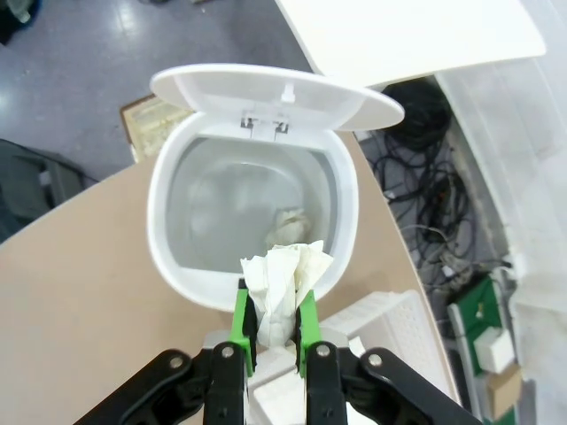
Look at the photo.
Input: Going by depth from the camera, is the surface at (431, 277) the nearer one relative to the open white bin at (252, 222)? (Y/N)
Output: N
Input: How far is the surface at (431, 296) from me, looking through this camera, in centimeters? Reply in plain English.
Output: Somewhere near 128.6 cm.
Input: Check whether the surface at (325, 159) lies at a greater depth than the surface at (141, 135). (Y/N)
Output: N
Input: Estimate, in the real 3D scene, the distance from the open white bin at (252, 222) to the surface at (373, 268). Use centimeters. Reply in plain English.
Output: About 14.5 cm apart.
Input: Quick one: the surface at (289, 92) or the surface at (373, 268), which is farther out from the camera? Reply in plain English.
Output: Probably the surface at (373, 268).
